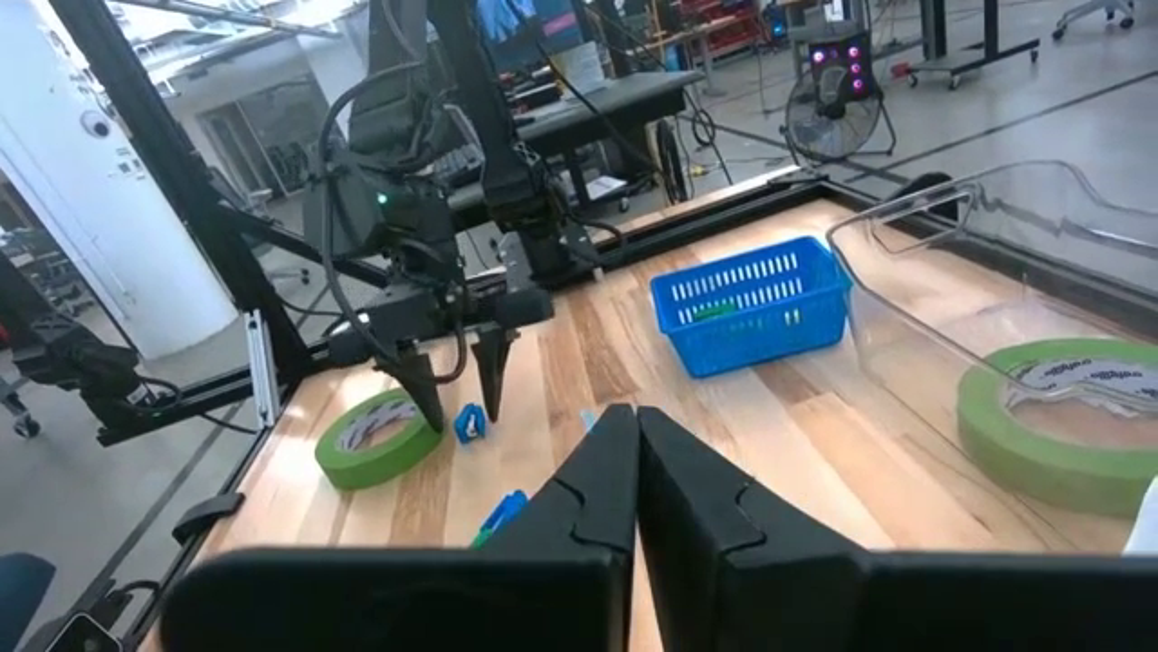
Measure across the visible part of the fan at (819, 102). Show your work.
Actual size ≈ 54.2 cm
Opposite edges: (786, 106), (882, 95)
Size in pixels = √((882 − 786)² + (106 − 95)²) = 97 px
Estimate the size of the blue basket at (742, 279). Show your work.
Actual size ≈ 14.6 cm
Opposite edges: (662, 332), (848, 282)
Size in pixels = √((848 − 662)² + (332 − 282)²) = 193 px
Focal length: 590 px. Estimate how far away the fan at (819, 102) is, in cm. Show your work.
Depth = focal length × actual size / size in pixels = 590 × 54.2 / 97 = 329.7 cm
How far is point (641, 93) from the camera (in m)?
1.167
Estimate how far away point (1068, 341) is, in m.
0.355
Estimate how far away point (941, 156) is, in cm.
302.7
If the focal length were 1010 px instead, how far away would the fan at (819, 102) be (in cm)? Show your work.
Depth = focal length × actual size / size in pixels = 1010 × 54.2 / 97 = 564.4 cm
